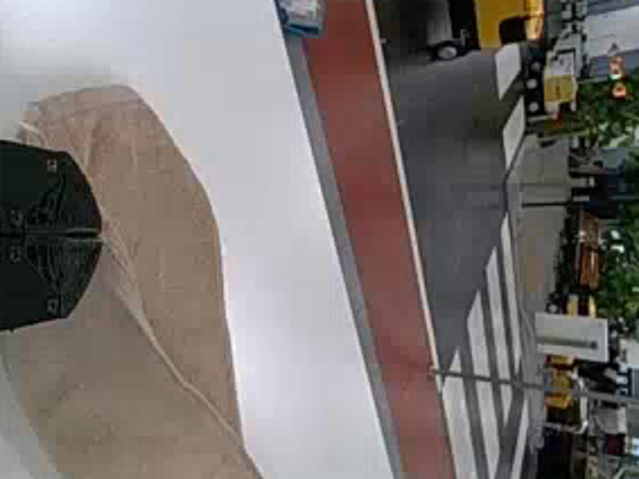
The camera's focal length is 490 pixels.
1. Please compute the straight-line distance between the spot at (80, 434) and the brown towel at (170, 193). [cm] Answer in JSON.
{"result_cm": 20.3}
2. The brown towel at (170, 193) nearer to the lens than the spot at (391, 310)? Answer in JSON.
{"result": true}
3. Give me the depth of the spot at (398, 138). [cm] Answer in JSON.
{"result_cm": 327.4}
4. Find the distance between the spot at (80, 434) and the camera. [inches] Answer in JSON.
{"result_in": 13.3}
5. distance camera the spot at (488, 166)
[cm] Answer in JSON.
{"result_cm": 570.7}
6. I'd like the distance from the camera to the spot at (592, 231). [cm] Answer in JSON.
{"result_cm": 1234.8}
